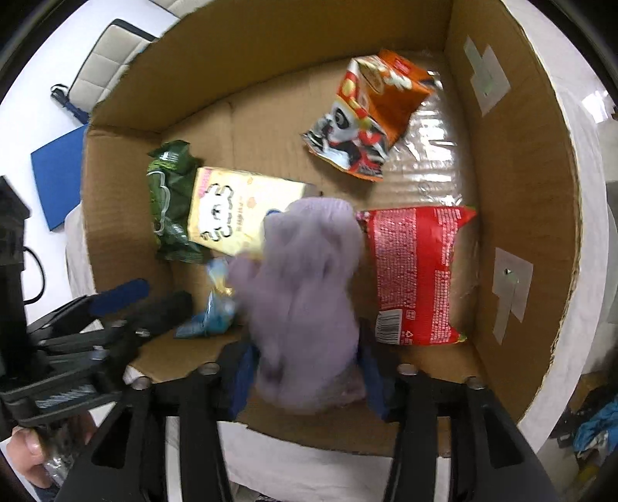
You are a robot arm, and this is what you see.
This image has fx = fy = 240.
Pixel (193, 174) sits 8.0 inches from the camera.
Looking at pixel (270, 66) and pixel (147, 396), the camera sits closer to pixel (147, 396).
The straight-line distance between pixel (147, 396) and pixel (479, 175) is 8.3 inches.
